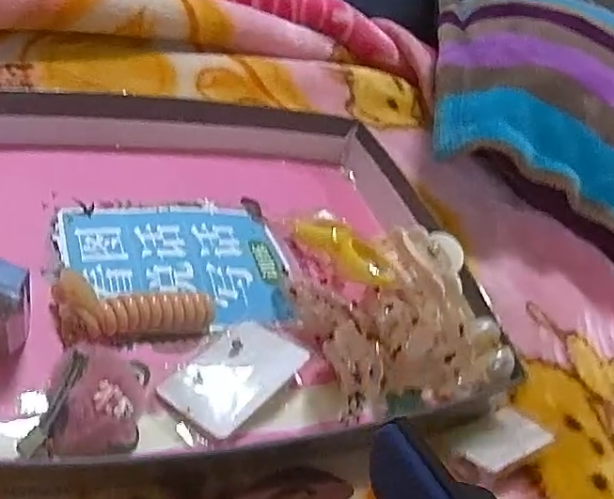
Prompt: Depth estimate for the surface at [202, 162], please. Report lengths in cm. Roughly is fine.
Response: 38 cm.

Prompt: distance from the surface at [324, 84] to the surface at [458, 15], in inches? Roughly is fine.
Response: 6 in.

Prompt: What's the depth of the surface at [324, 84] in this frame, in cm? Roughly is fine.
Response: 51 cm.

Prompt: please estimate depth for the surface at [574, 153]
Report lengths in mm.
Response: 417 mm.

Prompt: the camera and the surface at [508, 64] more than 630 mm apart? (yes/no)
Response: No.

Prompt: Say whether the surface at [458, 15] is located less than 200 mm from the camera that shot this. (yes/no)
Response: No.

